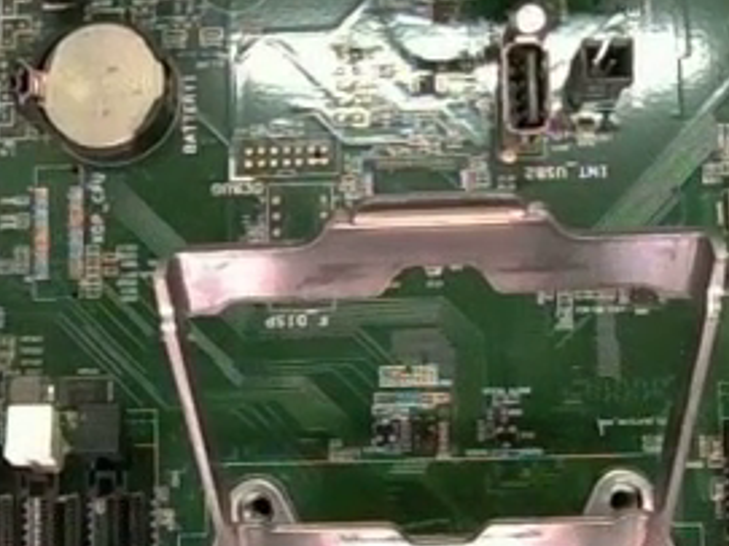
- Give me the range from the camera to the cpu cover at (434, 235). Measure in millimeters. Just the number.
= 110
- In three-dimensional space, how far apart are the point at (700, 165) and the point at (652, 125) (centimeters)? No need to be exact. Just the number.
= 1
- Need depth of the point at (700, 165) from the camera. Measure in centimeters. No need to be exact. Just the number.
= 17
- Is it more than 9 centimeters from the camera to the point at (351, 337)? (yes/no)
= yes
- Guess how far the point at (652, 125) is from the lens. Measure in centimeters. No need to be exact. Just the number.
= 17
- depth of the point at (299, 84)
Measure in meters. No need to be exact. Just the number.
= 0.17
